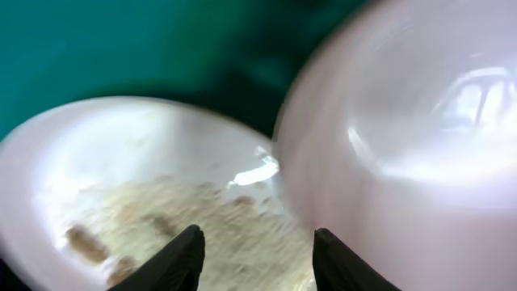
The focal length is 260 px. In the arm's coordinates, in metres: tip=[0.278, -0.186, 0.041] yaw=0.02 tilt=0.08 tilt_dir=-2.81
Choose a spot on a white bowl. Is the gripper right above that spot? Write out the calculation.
White bowl: pixel (396, 137)
Spot straight below the gripper: (264, 178)
Gap right in the image ~ 0.058 m
Gap up in the image ~ 0.026 m
Image right, in the arm's axes = (cos(yaw), sin(yaw)) = (cos(0.02), sin(0.02)) = (1.000, 0.020)
Image up, in the arm's axes = (-sin(yaw), cos(yaw)) = (-0.020, 1.000)
Move = gap right * image right + gap up * image up = 0.058 * (1.000, 0.020) + 0.026 * (-0.020, 1.000) = (0.057, 0.027) m
Goal = tip + move = (0.278, -0.186) + (0.057, 0.027) = (0.335, -0.159) m
Length of the move = sqrt(0.057**2 + 0.027**2) = 0.063 m
Lined up (within 0.02 m)? 0.063 >= 0.02, so no
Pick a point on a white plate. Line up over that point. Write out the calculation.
White plate: pixel (102, 141)
Spot straight below the gripper: (264, 178)
Gap right in the image ~ -0.078 m
Gap up in the image ~ 0.018 m
Image right, in the arm's axes = (cos(yaw), sin(yaw)) = (cos(0.02), sin(0.02)) = (1.000, 0.020)
Image up, in the arm's axes = (-sin(yaw), cos(yaw)) = (-0.020, 1.000)
Move = gap right * image right + gap up * image up = -0.078 * (1.000, 0.020) + 0.018 * (-0.020, 1.000) = (-0.078, 0.016) m
Goal = tip + move = (0.278, -0.186) + (-0.078, 0.016) = (0.200, -0.170) m
Length of the move = sqrt((-0.078)**2 + 0.016**2) = 0.080 m
Lined up before moving (within 0.02 m)? 0.080 >= 0.02, so no
